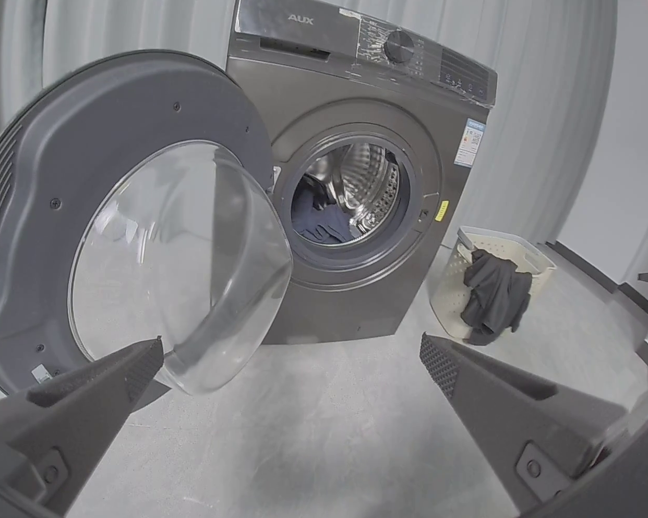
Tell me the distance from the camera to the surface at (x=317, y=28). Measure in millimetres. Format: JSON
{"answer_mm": 337}
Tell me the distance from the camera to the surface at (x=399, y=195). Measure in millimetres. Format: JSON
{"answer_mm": 647}
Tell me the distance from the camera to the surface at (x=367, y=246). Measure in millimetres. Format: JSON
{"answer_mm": 697}
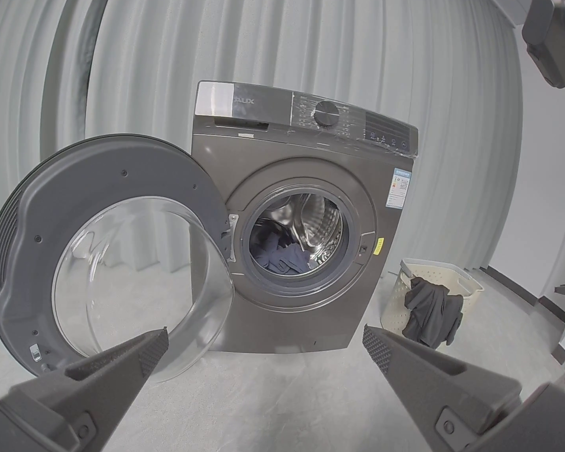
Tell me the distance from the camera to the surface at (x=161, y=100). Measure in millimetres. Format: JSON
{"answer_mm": 759}
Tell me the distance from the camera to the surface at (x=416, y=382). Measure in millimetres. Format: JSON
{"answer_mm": 59}
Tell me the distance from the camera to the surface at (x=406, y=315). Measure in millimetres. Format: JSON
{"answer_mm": 736}
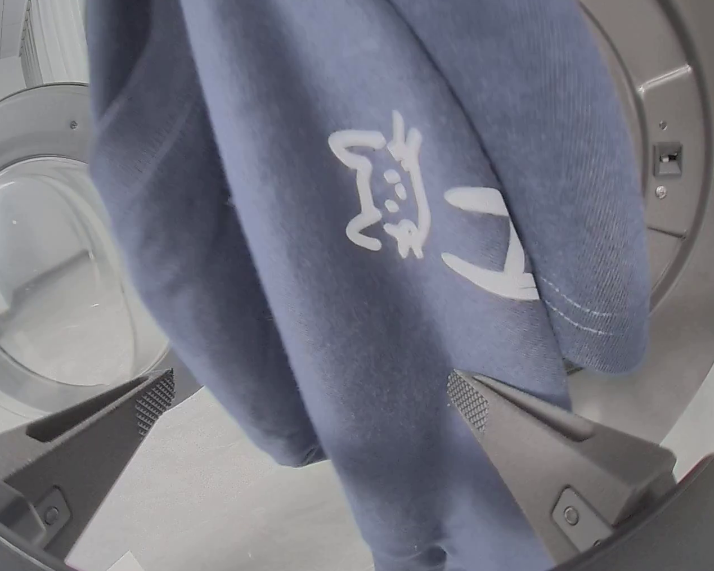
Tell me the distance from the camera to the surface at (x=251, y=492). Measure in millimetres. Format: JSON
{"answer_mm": 467}
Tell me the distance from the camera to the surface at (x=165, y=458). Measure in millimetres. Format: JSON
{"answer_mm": 532}
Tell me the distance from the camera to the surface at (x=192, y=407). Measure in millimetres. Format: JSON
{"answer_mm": 656}
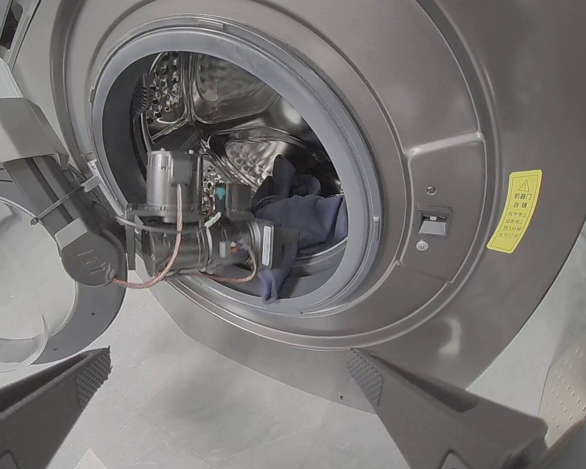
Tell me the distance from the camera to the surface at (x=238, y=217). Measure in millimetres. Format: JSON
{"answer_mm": 264}
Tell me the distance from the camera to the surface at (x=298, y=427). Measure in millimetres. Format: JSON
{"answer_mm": 450}
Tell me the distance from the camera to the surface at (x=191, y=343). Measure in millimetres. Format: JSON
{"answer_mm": 626}
